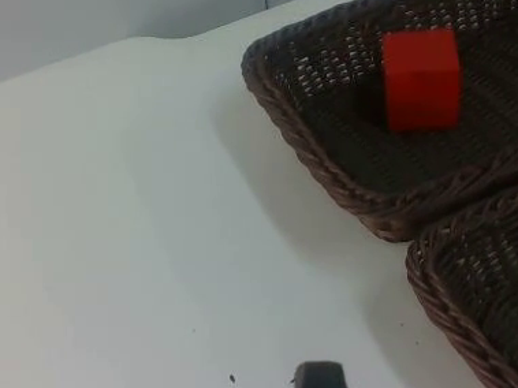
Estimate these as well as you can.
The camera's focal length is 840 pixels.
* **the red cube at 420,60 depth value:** 22.1 inches.
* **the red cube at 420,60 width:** 1.9 inches.
